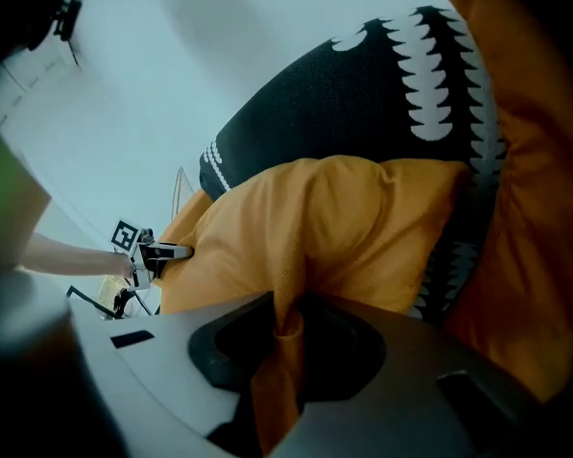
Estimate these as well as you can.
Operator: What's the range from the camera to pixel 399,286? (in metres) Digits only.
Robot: 0.095
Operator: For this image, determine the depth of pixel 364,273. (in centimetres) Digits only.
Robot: 10.4
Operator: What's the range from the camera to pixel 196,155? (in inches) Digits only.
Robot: 23.6
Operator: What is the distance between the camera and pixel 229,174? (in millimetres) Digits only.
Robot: 433
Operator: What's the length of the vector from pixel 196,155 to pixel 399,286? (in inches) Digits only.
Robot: 33.1
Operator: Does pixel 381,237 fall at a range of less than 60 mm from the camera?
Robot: Nope.
